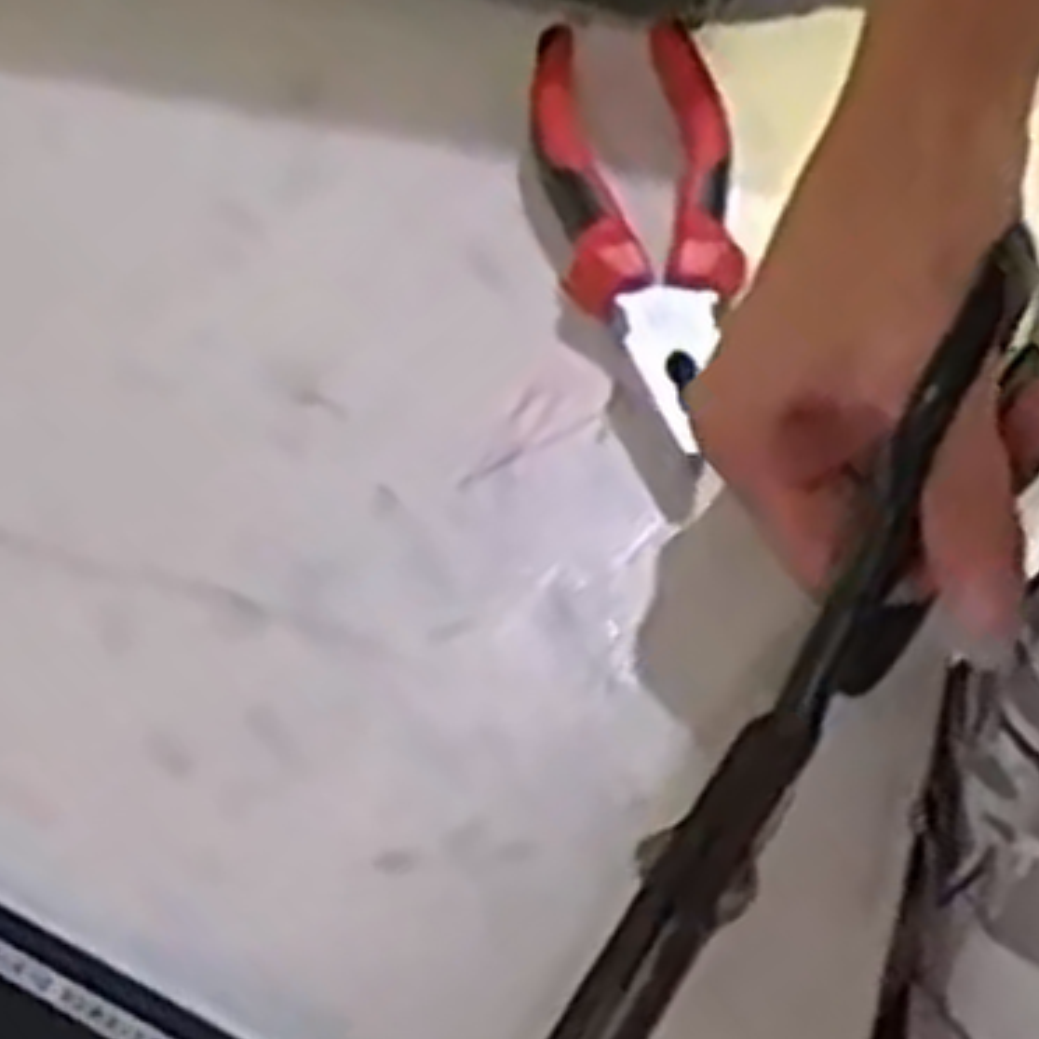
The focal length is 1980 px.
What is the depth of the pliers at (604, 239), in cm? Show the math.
Opposite edges: (553, 25), (695, 455)
Physical size parallel to the image plane ≈ 12.2 cm
Size in the image = √((695 - 553)² + (455 - 25)²) = 453 px
Depth = focal length × physical size / size in the image = 1980 × 12.2 / 453 = 53.3 cm
